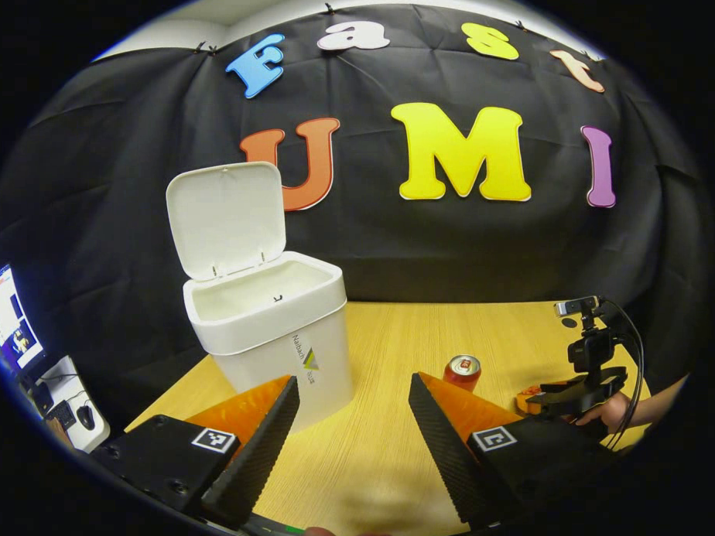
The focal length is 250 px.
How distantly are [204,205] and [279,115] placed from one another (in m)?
0.483

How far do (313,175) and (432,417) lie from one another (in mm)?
660

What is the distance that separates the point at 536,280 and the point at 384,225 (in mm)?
482

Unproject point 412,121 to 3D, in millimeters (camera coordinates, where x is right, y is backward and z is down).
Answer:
(136, -506, -418)

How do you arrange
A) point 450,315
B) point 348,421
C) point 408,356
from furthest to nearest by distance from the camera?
point 450,315 > point 408,356 > point 348,421

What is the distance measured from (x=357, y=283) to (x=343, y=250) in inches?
4.56

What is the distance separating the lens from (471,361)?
33.7 cm

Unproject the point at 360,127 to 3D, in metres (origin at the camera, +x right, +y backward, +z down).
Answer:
(0.006, -0.550, -0.418)

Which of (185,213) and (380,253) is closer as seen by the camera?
(185,213)

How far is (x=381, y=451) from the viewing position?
0.286m

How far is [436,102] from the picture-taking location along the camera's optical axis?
474 millimetres

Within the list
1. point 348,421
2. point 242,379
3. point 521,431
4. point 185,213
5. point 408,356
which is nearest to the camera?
point 521,431

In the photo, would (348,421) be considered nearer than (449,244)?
Yes

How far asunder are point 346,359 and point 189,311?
0.241 metres

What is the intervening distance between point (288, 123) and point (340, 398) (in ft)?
2.568

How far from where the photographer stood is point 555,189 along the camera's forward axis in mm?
473

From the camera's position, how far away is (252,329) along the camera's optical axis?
23.7cm

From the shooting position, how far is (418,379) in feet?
0.422

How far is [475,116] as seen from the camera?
18.21 inches

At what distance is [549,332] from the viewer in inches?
19.01

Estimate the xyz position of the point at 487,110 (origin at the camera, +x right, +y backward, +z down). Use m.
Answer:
(0.329, -0.442, -0.463)

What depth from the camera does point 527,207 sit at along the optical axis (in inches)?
20.28

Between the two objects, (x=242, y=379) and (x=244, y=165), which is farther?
(x=244, y=165)
